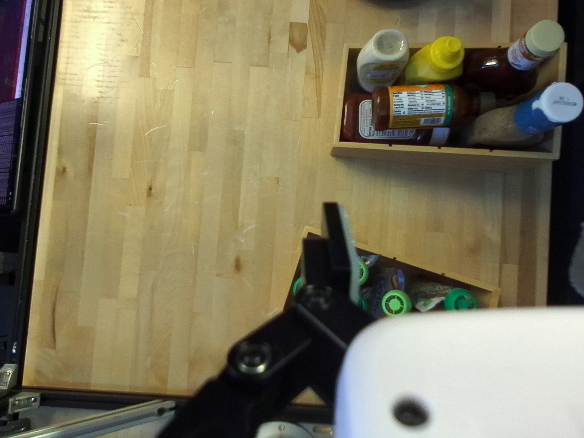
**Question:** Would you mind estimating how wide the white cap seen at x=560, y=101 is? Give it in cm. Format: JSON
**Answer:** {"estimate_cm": 4.3}

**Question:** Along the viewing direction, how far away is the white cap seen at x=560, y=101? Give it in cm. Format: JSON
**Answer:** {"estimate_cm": 42.7}

